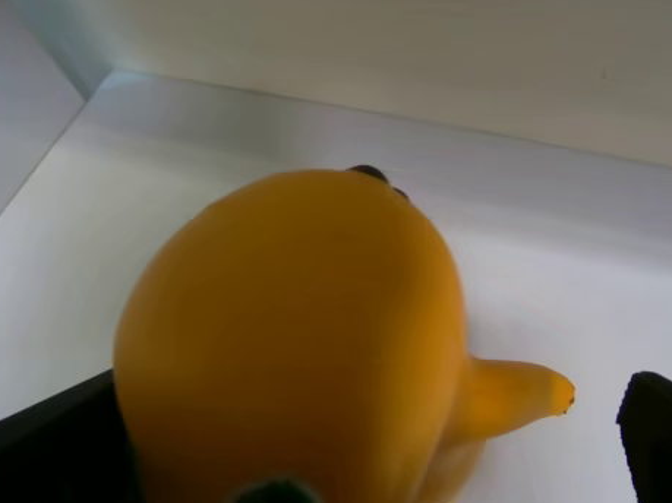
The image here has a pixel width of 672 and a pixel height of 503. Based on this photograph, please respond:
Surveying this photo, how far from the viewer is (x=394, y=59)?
23.0 cm

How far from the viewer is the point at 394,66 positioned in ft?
0.769

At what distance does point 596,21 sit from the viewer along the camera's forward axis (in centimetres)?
18.0

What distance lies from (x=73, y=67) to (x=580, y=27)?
26.6cm

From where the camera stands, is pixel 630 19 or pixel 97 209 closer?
pixel 630 19

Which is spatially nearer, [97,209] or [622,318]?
[622,318]

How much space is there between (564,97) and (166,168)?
206 mm

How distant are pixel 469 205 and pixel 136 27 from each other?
0.207m

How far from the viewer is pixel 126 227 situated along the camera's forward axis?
0.805ft

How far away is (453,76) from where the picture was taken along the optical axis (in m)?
0.228

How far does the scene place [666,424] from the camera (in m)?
0.079

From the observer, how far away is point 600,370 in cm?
18.3

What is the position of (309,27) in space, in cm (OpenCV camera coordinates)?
(-1.2, -10.9, 23.1)

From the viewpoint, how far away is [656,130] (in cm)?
21.3

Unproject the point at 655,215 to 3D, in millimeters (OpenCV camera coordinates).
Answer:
(153, -17, 215)

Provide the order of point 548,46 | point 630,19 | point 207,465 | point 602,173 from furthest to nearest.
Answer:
1. point 602,173
2. point 548,46
3. point 630,19
4. point 207,465

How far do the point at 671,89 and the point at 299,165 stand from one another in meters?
0.176

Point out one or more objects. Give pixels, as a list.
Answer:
- orange toy (292, 322)
